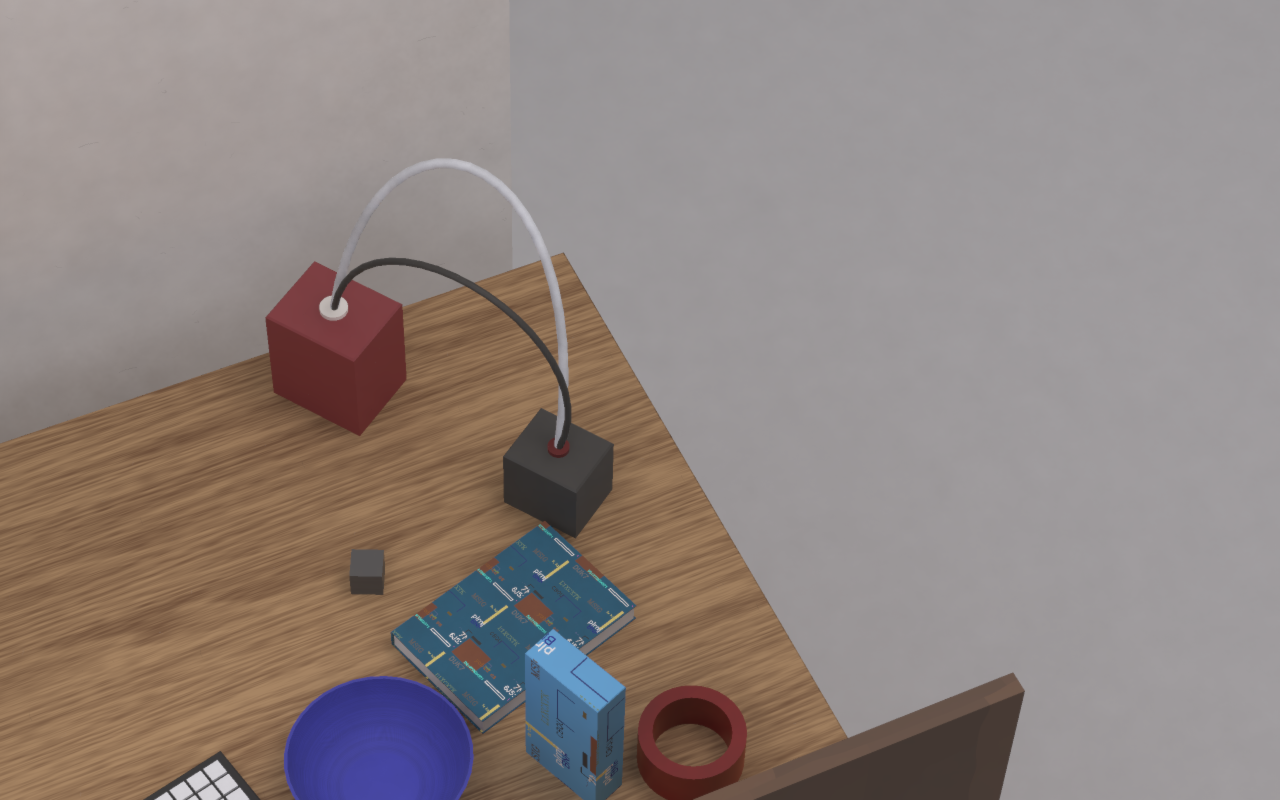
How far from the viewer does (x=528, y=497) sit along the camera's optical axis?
3097mm

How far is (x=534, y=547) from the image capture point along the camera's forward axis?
3.071 m

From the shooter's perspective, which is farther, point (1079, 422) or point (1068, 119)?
point (1068, 119)

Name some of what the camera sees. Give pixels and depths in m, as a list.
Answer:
- box (574, 717): 2.821 m
- book (508, 620): 3.017 m

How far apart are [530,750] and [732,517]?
39.49 inches

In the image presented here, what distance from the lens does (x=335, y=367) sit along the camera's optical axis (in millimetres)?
3104

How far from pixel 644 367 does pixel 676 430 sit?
11.1cm

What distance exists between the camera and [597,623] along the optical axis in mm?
3017

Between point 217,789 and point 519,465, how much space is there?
44.2cm

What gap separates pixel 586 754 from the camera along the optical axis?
2.852 m

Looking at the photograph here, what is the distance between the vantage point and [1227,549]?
3.892 meters

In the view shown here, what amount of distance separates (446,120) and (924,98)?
1182mm

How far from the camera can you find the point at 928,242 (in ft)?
13.747

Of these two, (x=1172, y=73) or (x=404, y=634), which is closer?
(x=404, y=634)

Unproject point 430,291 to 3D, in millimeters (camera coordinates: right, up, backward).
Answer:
(-244, 126, -3567)

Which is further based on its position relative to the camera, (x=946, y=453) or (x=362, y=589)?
(x=946, y=453)

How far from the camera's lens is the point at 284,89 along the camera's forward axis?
320.2 cm

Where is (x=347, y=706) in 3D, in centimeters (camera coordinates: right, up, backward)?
(-28.0, -29.4, -293.9)
